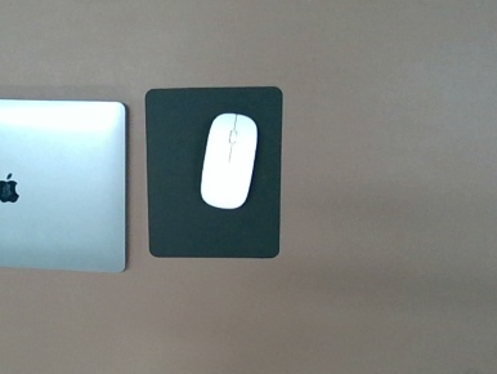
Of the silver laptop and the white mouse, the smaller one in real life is the white mouse.
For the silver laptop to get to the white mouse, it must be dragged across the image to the right.
